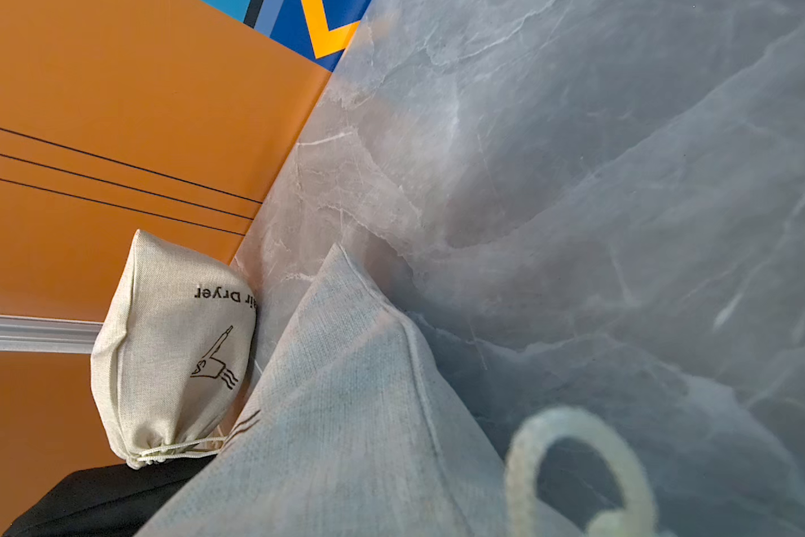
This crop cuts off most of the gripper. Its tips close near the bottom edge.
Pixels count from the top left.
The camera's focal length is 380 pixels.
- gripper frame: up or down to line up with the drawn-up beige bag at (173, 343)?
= down
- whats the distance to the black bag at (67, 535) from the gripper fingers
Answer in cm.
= 38.6
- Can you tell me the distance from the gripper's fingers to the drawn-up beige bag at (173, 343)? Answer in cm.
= 32.8
